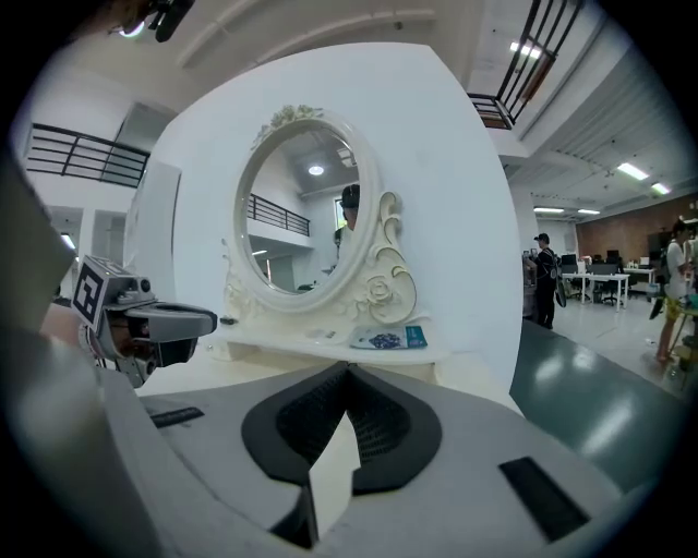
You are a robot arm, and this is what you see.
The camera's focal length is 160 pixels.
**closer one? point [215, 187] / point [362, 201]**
point [362, 201]

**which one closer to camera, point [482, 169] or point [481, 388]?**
point [481, 388]

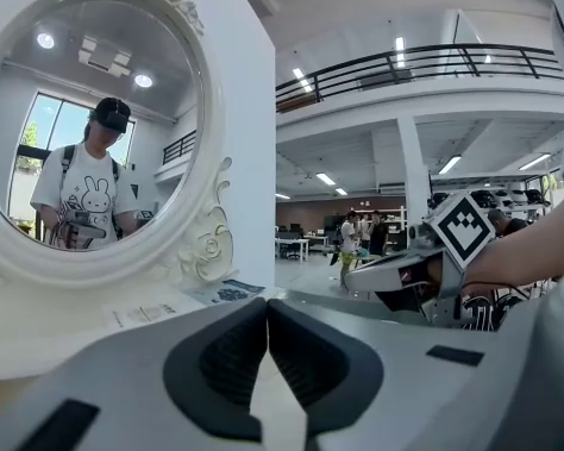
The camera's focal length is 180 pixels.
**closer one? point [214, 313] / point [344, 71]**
point [214, 313]

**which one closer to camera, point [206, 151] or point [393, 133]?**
point [206, 151]

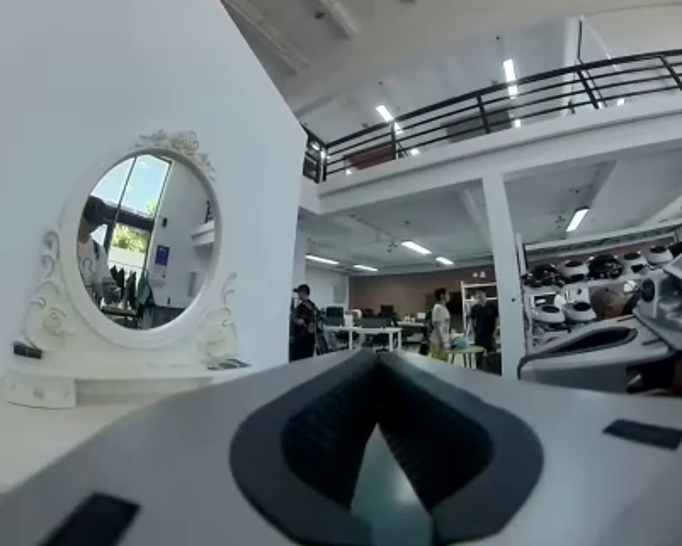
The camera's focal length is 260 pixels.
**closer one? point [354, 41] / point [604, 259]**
point [604, 259]

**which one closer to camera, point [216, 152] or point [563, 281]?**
point [216, 152]

